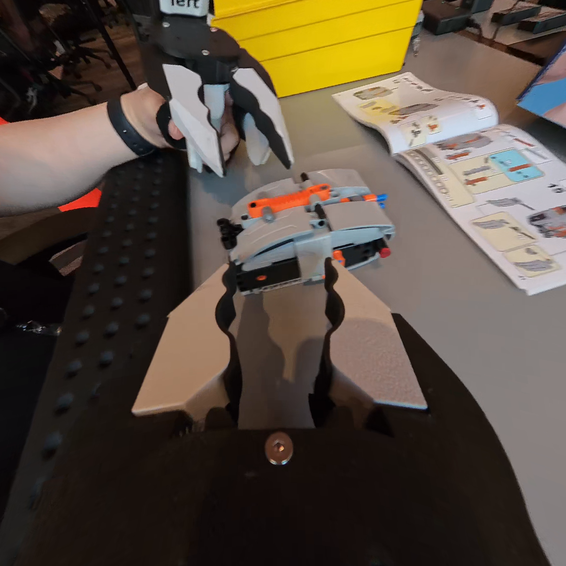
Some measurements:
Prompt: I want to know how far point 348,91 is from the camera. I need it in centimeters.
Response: 35.9

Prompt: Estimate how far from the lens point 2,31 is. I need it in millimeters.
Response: 1842

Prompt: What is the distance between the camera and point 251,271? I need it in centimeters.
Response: 16.5

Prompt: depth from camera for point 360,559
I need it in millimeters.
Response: 37

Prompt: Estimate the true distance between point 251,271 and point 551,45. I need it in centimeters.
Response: 56.9

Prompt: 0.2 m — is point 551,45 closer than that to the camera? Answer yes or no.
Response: no

